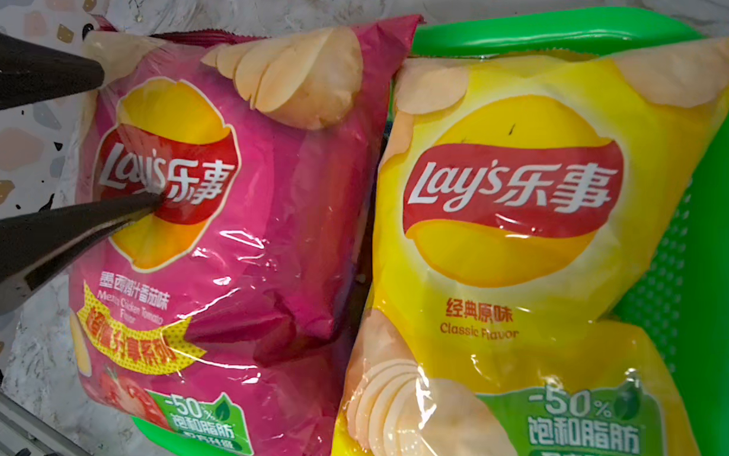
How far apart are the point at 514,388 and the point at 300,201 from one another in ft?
0.383

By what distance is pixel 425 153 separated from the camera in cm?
16.7

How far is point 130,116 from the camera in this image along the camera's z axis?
215 mm

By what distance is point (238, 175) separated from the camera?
0.189 metres

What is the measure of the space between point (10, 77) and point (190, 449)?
211mm

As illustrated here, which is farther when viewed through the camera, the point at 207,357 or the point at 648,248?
the point at 207,357

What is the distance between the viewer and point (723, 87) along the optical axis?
5.25 inches

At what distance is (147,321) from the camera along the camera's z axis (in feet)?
0.658

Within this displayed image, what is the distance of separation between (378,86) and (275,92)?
1.85 inches

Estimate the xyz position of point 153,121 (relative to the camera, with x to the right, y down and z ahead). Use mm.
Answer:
(-100, -47, 208)

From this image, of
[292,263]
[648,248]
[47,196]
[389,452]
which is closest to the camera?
[648,248]

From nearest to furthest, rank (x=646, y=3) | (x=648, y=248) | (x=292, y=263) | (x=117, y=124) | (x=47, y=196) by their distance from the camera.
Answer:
(x=648, y=248), (x=292, y=263), (x=117, y=124), (x=646, y=3), (x=47, y=196)

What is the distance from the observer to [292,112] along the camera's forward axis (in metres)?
0.184

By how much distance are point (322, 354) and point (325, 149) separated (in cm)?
9.3

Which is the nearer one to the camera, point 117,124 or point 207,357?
point 207,357

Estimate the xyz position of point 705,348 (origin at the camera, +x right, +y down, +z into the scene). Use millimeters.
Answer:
(138, 46, 145)

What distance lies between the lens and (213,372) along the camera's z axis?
0.189m

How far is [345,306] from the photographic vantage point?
0.676 feet

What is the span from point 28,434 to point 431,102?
64.0 centimetres

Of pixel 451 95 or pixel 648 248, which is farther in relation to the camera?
pixel 451 95

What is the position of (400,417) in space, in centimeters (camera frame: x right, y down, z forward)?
(1.5, 7.1, 15.4)

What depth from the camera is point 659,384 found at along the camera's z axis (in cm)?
12.9

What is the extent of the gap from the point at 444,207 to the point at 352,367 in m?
0.078
